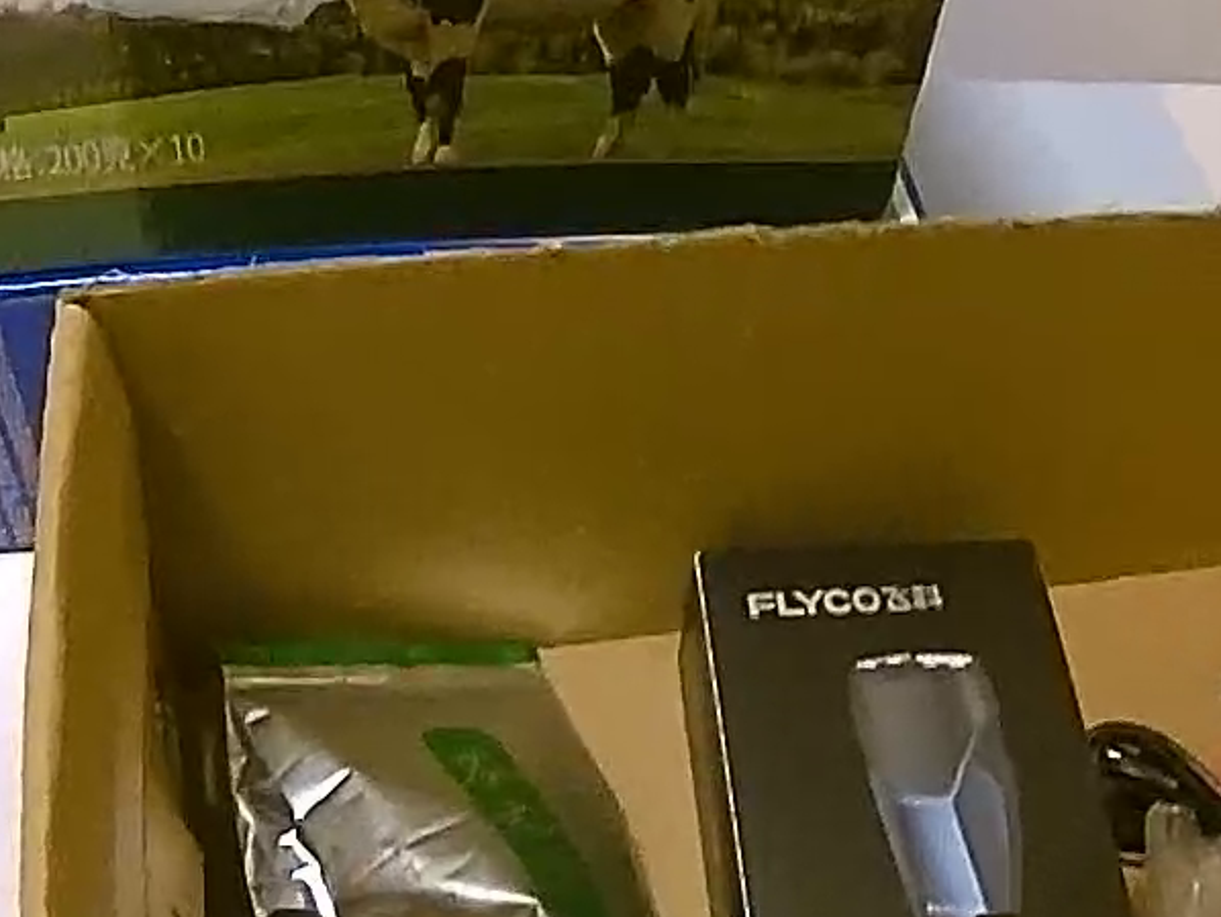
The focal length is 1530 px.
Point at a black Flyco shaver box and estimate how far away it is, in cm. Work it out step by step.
Pixel: (893, 764)
Edges: (709, 848), (1087, 753)
Apparent size = sqrt((1087 - 709)**2 + (848 - 753)**2) = 390 px
True size ~ 8.2 cm
Depth = focal length * true size / apparent size = 1530 * 8.2 / 390 = 32.2 cm
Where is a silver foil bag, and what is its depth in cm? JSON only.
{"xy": [415, 803], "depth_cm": 29.4}
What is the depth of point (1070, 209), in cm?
49.5
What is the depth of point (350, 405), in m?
0.29
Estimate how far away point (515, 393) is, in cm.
29.2
